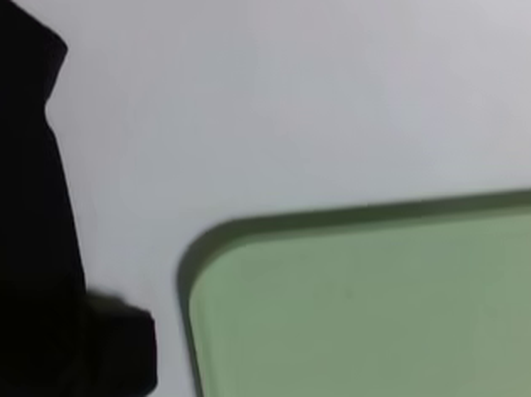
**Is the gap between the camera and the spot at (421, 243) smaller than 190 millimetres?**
Nope

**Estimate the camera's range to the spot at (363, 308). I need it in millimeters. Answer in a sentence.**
The spot at (363, 308) sits about 458 millimetres away.

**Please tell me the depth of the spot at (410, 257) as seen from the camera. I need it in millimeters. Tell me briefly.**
Roughly 446 millimetres from the viewpoint.

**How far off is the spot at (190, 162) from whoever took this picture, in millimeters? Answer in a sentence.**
It's 425 millimetres away.

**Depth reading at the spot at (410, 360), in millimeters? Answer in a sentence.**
It's 472 millimetres away.

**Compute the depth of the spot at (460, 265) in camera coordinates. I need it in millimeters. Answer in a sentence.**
That's 448 millimetres.

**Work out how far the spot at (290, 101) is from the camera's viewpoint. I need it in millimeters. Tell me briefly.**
Depth: 414 millimetres.

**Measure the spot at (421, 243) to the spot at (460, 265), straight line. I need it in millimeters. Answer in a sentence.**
I'd say 22 millimetres.

